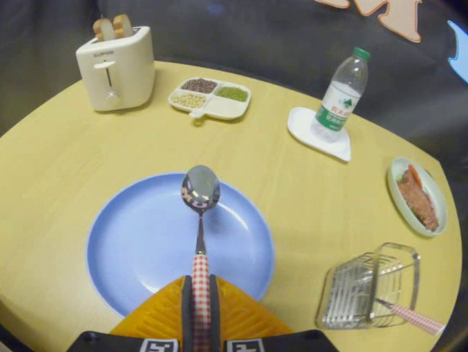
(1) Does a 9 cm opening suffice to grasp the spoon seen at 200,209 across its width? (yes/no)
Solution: Yes.
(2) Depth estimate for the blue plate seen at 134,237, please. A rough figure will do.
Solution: 25 cm.
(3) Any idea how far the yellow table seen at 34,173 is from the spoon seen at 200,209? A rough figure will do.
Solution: 31 cm.
